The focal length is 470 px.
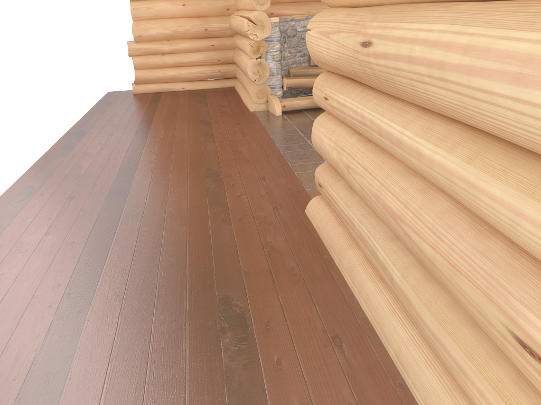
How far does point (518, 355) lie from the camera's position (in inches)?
55.7

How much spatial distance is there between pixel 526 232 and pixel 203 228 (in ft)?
9.23

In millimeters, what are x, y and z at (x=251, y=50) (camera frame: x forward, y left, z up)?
(7775, 320, 2521)

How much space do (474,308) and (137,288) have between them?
2138 millimetres

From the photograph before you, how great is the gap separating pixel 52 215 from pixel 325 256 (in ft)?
8.44

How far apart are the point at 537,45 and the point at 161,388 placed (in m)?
2.04

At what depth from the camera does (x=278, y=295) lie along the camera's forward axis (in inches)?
114

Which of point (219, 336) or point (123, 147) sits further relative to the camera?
point (123, 147)

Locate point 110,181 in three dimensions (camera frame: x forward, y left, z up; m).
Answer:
(5.07, 1.73, 0.23)

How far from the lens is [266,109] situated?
26.9ft

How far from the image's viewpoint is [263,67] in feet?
25.8

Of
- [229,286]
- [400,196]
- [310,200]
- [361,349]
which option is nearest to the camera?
[400,196]

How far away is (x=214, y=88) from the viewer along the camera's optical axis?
10.8 m

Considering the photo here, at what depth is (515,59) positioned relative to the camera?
4.27 feet

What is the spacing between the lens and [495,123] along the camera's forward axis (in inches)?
57.1

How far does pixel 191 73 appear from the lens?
421 inches

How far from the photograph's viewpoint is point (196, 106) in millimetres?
8856

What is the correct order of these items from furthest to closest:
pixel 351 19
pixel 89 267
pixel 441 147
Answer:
pixel 89 267 > pixel 351 19 > pixel 441 147

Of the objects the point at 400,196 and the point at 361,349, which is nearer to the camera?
the point at 400,196

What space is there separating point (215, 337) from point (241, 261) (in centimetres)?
82

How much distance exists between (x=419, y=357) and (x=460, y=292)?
60 cm

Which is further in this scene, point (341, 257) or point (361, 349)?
point (341, 257)

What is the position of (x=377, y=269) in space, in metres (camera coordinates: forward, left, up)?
(2.68, -0.61, -0.39)
